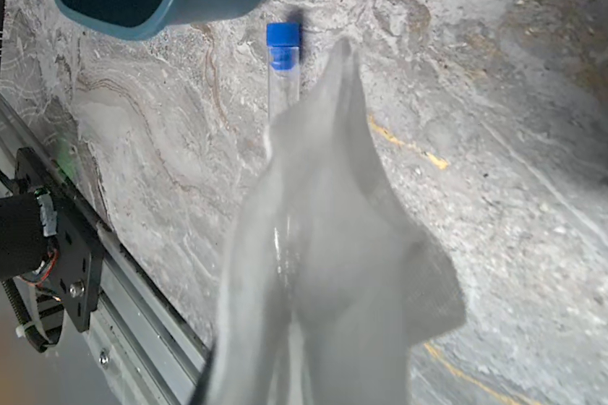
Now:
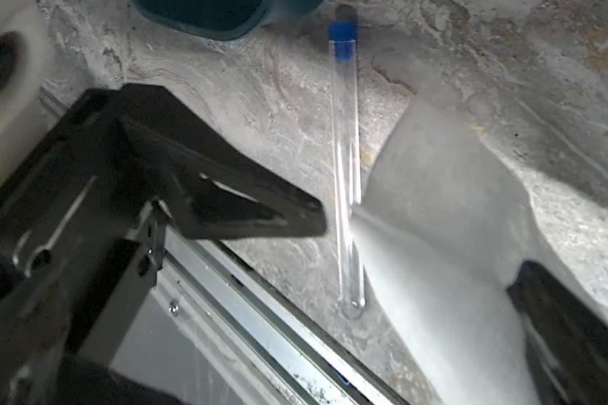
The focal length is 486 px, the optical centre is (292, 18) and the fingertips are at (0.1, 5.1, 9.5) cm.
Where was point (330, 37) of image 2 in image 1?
[268, 41]
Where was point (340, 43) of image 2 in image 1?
[279, 48]
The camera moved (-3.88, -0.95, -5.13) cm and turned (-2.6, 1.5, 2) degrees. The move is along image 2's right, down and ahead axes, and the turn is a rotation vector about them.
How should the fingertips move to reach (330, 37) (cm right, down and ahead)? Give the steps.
Same point in image 1: (268, 41)
Lens distortion: small
Without the rotation = (268, 41) rotated by (2.6, -1.5, -2) degrees = (256, 20)
Parallax in x = 256 - 330 = -74 px
Pixels from centre = 256 - 292 = -36 px
Depth = (focal length · move right - pixels from centre · move ahead) / parallax = (486 · (-3.88) - (-36) · (-5.13)) / (-74) = (-1885.68 - 184.68) / (-74) = -2070.36 / (-74) = 28.0 cm
Right of the camera = (x - centre x) · depth / focal length = (330 - 292) · 28.0 / 486 = 2.2 cm
Down from the camera = (y - centre y) · depth / focal length = (37 - 18) · 28.0 / 486 = 1.1 cm
Offset = (right, down, depth) - fingertips = (2.2, 1.1, 28.0) - (0.1, 5.1, 9.5) = (2.1, -4.0, 18.5) cm
Between the fingers? no
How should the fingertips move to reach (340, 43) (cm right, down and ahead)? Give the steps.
Same point in image 1: (279, 48)
Lens distortion: small
Without the rotation = (279, 48) rotated by (2.6, -1.5, -2) degrees = (267, 27)
Parallax in x = 267 - 340 = -73 px
Pixels from centre = 267 - 292 = -25 px
Depth = (focal length · move right - pixels from centre · move ahead) / parallax = (486 · (-3.88) - (-25) · (-5.13)) / (-73) = (-1885.68 - 128.25) / (-73) = -2013.93 / (-73) = 27.6 cm
Right of the camera = (x - centre x) · depth / focal length = (340 - 292) · 27.6 / 486 = 2.7 cm
Down from the camera = (y - centre y) · depth / focal length = (43 - 18) · 27.6 / 486 = 1.4 cm
Offset = (right, down, depth) - fingertips = (2.7, 1.4, 27.6) - (0.1, 5.1, 9.5) = (2.6, -3.7, 18.1) cm
Between the fingers? no
